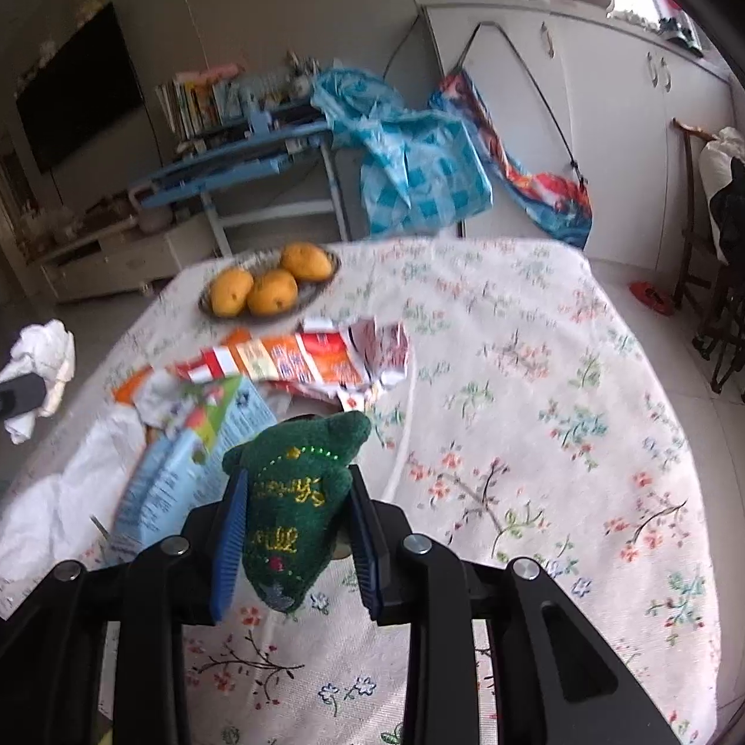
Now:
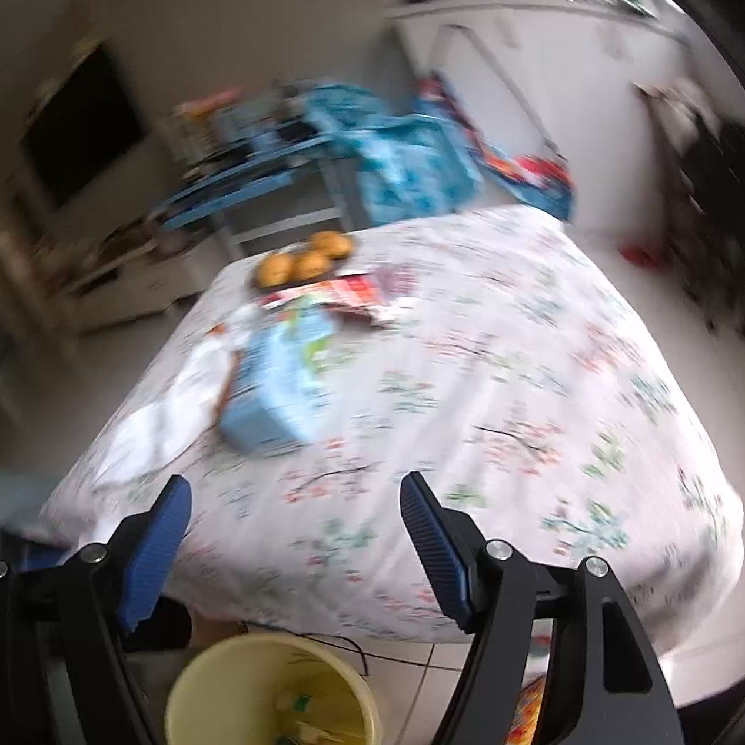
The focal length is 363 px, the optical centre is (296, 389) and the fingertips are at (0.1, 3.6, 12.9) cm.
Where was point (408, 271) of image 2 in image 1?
[397, 337]
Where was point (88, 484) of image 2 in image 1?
out of view
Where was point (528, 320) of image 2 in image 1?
[557, 444]
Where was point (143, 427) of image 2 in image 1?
[39, 511]
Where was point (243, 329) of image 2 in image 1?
[158, 402]
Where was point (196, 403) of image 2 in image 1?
[96, 495]
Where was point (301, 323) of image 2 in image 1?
[227, 419]
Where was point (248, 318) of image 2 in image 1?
[164, 390]
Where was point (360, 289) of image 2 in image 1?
[325, 354]
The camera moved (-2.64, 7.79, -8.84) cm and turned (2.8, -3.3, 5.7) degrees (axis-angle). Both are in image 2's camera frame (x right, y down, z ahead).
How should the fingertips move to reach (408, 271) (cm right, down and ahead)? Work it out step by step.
In image 1: (397, 337)
Lens distortion: too large to triangulate
Depth: about 30.6 cm
Right of the camera: about 10.2 cm
Down from the camera: about -10.7 cm
From the fingertips = (right, down, depth) - fingertips = (10.2, -10.7, 30.6) - (0.1, 3.6, 12.9) = (10.1, -14.3, 17.7) cm
Between the fingers? no
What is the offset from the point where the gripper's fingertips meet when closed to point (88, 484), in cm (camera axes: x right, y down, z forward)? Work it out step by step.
In image 1: out of view, so can't triangulate
Depth: about 28.0 cm
Right of the camera: about -18.7 cm
Down from the camera: about 8.6 cm
From the fingertips = (right, down, depth) - fingertips = (-18.7, 8.6, 28.0) - (0.1, 3.6, 12.9) = (-18.8, 5.0, 15.1) cm
Between the fingers? no
